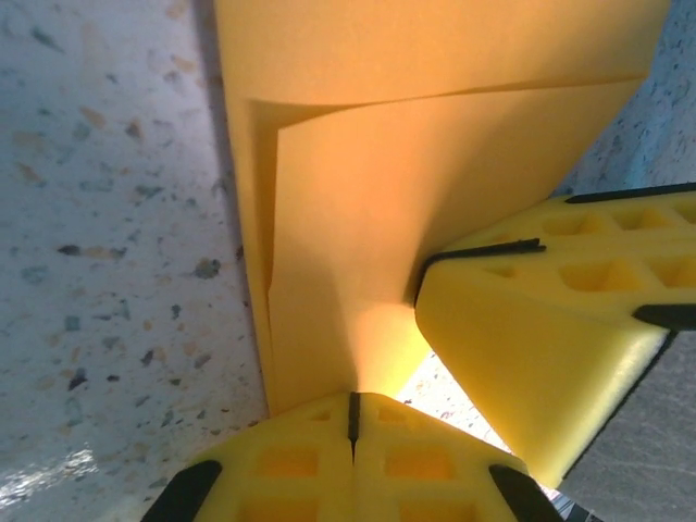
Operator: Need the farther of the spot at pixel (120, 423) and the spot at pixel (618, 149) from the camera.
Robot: The spot at pixel (618, 149).
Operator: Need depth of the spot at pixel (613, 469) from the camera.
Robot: 65 millimeters.
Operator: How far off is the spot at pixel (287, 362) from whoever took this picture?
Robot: 77 millimeters.
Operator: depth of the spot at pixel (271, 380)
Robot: 77 millimeters.
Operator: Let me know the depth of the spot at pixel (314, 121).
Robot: 59 millimeters.
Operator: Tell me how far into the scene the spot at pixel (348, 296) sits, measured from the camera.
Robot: 78 millimeters.
